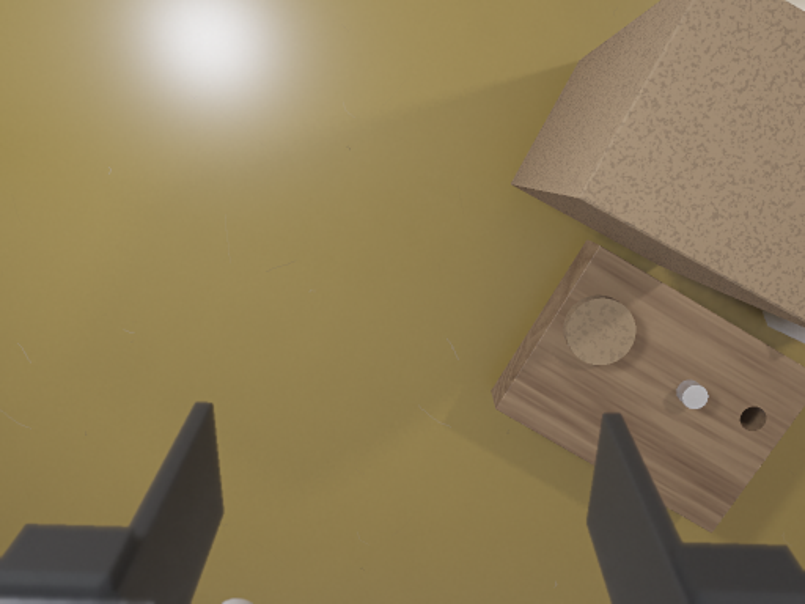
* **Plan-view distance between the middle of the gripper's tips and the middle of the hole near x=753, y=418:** 9 in
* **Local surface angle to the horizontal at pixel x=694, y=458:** 0 degrees
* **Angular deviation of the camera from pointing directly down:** 11 degrees
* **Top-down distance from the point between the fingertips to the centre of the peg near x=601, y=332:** 5 in
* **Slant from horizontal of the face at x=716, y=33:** 0 degrees
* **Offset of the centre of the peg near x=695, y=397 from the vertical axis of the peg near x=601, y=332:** 3 in
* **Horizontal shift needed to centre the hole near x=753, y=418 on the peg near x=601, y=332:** 4 in
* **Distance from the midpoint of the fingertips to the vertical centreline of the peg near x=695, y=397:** 7 in
